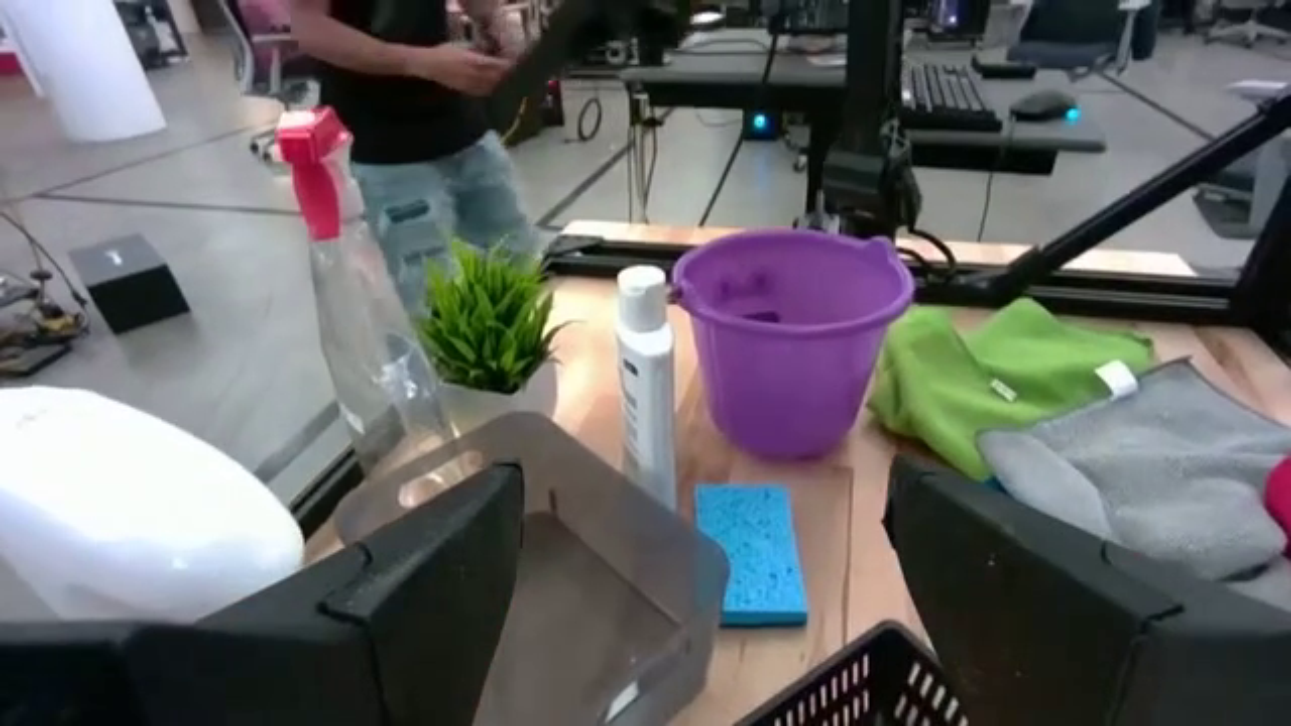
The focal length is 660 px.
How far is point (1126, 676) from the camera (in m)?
0.060
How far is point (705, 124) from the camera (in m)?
4.397
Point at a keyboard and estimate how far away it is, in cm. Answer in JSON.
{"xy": [943, 107], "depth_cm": 103.4}
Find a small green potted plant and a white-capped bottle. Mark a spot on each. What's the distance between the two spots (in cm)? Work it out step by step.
Small green potted plant: pixel (487, 331), depth ≈ 44.8 cm
White-capped bottle: pixel (642, 329), depth ≈ 36.2 cm
Offset across the image ≈ 10.8 cm
Depth offset = 44.8 - 36.2 = 8.6 cm
Total distance = √(offset across the image² + depth offset²) = √(10.8² + 8.6²) = 13.8 cm
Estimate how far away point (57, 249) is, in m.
3.211
